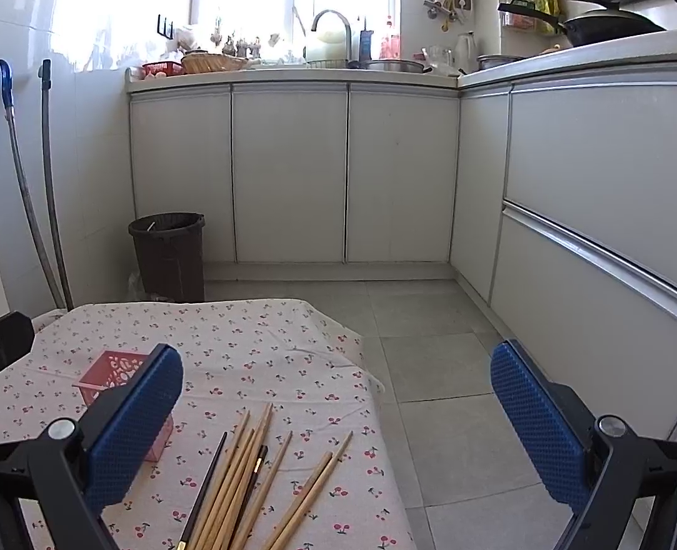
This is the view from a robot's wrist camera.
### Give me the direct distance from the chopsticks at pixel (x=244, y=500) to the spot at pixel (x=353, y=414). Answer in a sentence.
The vector from the chopsticks at pixel (x=244, y=500) to the spot at pixel (x=353, y=414) has a length of 17.7 cm.

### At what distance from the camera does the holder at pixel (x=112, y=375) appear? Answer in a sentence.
Measured from the camera, the holder at pixel (x=112, y=375) is 37.9 cm away.

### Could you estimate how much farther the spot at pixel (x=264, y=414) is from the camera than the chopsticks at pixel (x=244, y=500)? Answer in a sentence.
The spot at pixel (x=264, y=414) is farther from the camera than the chopsticks at pixel (x=244, y=500) by 11.5 cm.

